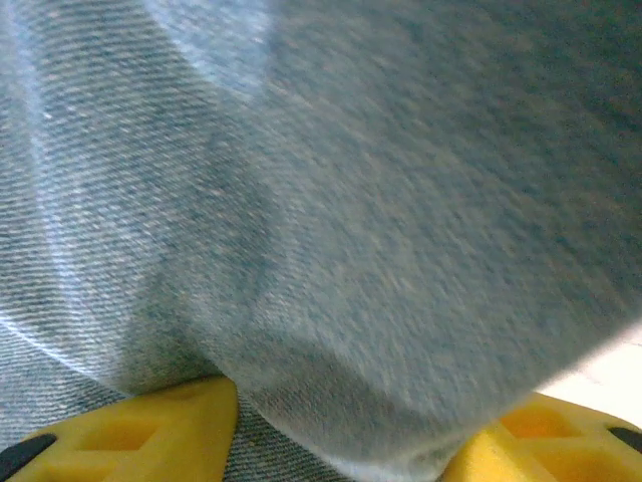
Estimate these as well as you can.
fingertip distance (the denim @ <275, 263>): 4.2 cm.
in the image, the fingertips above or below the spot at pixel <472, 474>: Above.
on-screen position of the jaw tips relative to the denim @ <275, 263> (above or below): Below.
